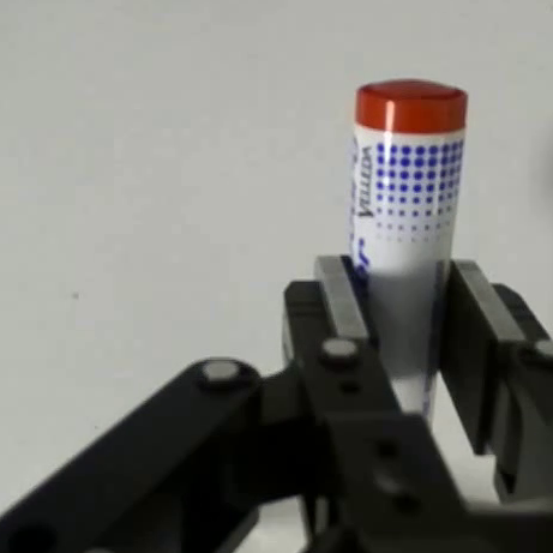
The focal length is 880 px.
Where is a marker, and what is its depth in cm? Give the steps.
Location: (410, 110)
Edge pixels: (351, 242), (450, 250)
Size in pixels = sqrt((450 - 351)^2 + (250 - 242)^2) = 99 px
Actual size: about 1.8 cm
Distance = focal length * actual size / size in pixels = 880 * 1.8 / 99 = 16.0 cm
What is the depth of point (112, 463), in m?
0.103
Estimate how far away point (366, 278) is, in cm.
16.4
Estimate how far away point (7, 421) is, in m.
0.257
